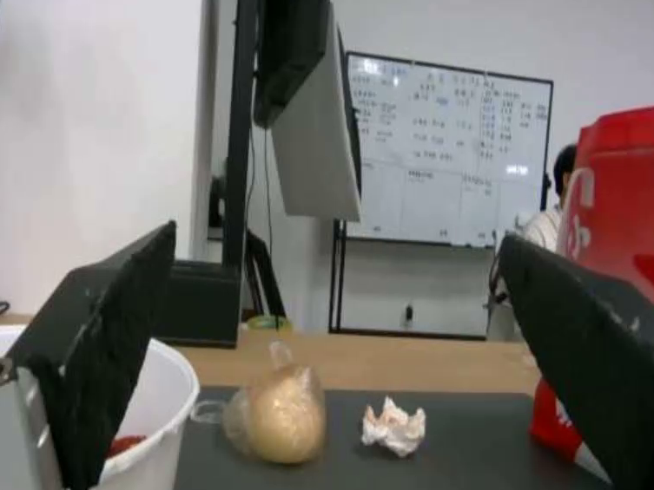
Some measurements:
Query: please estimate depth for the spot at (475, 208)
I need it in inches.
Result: 128.1 inches.
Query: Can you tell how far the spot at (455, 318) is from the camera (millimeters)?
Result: 3460 millimeters.
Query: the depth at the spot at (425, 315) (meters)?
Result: 3.399 meters.
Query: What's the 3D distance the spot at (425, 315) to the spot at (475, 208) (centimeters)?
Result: 72.7 centimeters.
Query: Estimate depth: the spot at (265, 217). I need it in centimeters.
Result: 301.9 centimeters.
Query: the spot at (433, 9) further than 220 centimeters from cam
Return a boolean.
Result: True
